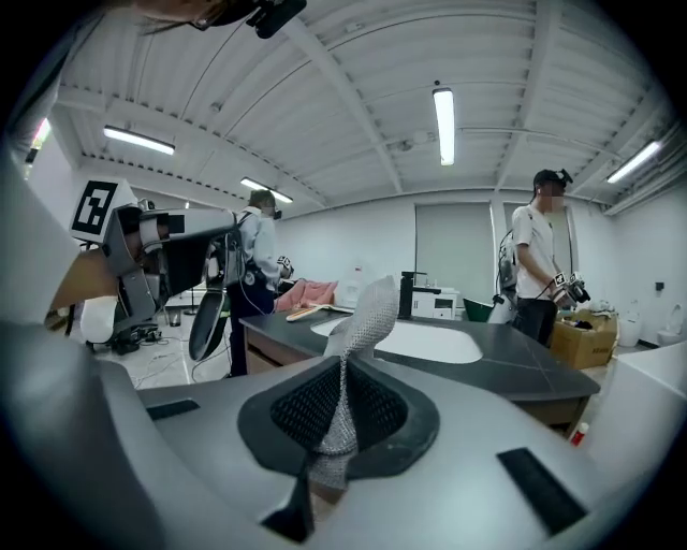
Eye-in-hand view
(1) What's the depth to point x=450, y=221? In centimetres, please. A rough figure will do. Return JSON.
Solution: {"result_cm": 277}
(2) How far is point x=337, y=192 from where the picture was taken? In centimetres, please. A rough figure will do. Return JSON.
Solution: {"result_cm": 353}
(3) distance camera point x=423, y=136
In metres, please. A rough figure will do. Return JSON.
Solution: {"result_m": 1.40}
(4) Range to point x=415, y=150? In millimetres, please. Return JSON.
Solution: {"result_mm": 1977}
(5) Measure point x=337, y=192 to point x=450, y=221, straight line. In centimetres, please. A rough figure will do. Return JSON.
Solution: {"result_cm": 253}
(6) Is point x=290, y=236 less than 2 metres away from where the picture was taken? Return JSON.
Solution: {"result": false}
